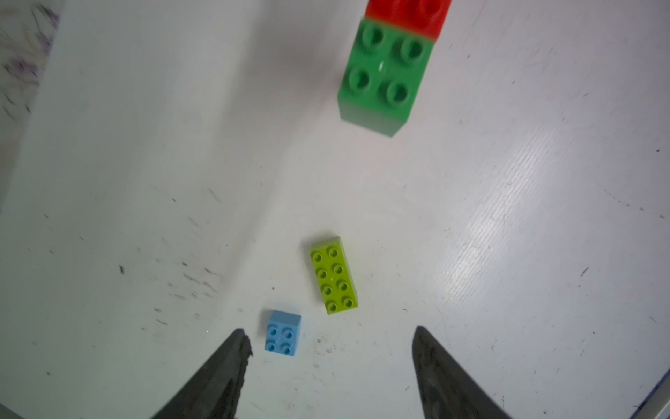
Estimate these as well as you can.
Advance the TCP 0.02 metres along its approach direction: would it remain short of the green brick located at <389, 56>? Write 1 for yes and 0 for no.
1
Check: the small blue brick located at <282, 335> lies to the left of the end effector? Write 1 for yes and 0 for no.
1
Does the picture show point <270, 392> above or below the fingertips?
below
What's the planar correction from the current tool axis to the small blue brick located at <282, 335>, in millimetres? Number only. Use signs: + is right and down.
-49, 126
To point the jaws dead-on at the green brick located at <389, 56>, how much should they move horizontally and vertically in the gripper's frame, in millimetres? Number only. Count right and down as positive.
23, -95
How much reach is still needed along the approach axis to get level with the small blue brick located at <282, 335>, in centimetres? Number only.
9.3
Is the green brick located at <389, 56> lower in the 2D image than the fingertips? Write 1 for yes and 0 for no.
0
